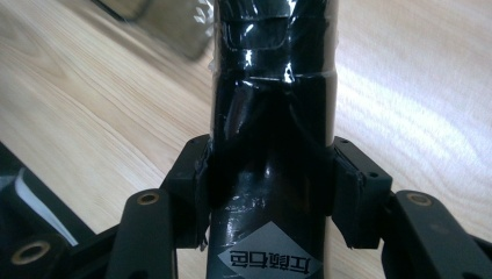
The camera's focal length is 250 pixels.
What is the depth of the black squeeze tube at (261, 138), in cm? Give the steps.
Real span ≈ 3.9 cm
Endpoints: (211, 137), (331, 141)
Span in the image = √((331 − 211)² + (141 − 137)²) = 120 px
Depth = focal length × real span ÷ span in the image = 250 × 3.9 ÷ 120 = 8.1 cm
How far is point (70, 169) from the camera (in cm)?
23.7
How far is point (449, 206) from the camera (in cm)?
15.8
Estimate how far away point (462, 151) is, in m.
0.156
